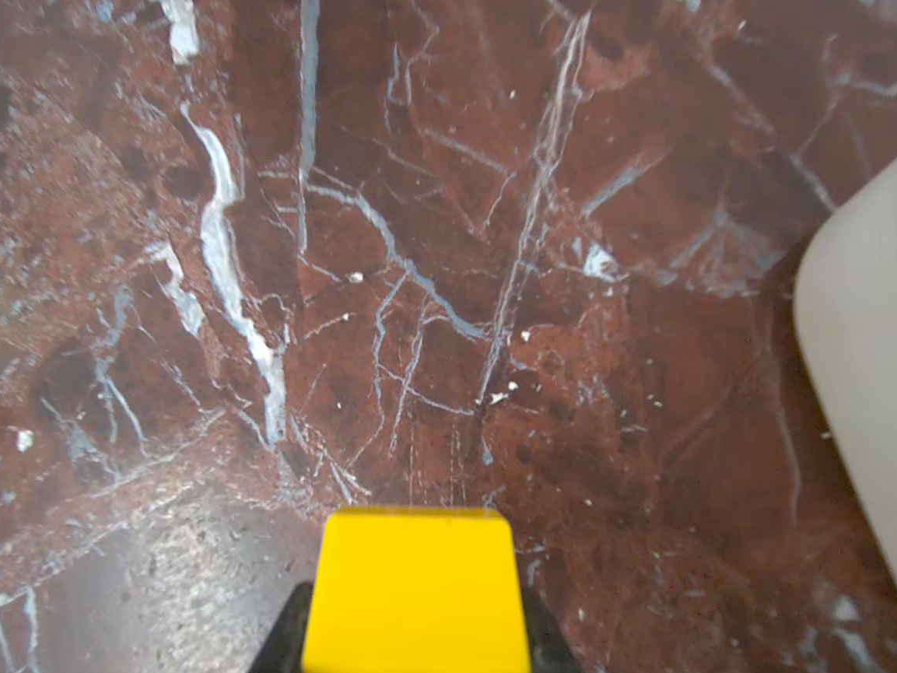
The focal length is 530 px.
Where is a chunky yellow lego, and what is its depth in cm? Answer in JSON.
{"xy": [414, 646], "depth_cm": 7.6}
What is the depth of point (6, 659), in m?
0.16
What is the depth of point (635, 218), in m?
0.17
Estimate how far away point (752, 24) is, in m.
0.19
